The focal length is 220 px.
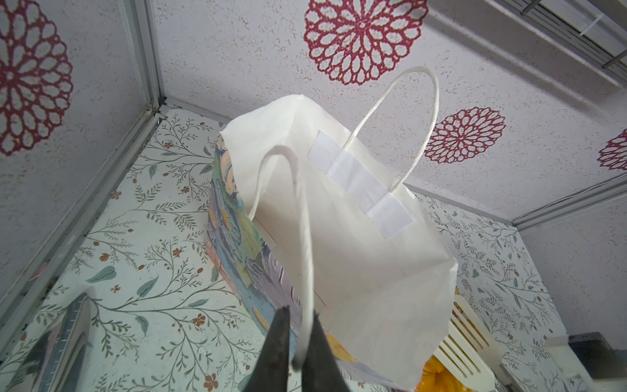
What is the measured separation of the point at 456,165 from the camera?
62.4cm

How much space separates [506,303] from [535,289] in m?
0.160

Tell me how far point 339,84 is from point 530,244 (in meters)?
0.855

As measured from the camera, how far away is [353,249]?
27.4 cm

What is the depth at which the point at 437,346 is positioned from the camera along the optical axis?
0.155 meters

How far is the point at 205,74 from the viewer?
47.5 centimetres

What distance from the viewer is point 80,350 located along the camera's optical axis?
26.3 centimetres

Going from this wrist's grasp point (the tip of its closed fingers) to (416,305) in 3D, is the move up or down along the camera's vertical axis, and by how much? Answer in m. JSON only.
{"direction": "down", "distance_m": 0.046}

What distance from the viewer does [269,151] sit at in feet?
0.757

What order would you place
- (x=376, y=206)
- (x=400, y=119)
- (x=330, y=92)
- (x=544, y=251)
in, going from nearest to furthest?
(x=376, y=206)
(x=330, y=92)
(x=400, y=119)
(x=544, y=251)

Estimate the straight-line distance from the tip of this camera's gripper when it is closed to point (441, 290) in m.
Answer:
0.160

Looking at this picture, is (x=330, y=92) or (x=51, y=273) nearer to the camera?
(x=51, y=273)

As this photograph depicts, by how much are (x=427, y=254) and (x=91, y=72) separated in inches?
20.77

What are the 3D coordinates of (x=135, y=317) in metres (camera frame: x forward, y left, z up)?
(0.303, 0.226, -0.160)

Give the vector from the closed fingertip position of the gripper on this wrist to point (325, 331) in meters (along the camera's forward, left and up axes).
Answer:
(0.037, -0.017, -0.026)

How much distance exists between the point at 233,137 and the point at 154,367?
0.304m

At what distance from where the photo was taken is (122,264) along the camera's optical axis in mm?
328

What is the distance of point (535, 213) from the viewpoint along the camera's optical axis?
0.747 meters

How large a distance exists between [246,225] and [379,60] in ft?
1.422

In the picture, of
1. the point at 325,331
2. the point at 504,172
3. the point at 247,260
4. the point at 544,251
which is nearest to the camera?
the point at 325,331

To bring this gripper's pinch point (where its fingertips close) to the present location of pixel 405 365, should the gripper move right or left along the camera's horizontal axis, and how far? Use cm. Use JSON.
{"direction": "right", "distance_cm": 8.0}

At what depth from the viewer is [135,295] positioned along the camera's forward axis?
31.4 centimetres

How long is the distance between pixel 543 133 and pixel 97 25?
0.918 meters

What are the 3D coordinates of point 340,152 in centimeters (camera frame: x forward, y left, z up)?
(23.1, -4.3, 4.0)

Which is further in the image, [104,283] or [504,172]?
[504,172]

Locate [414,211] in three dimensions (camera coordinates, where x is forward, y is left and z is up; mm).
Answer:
(209, -110, -16)

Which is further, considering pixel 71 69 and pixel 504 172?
pixel 504 172
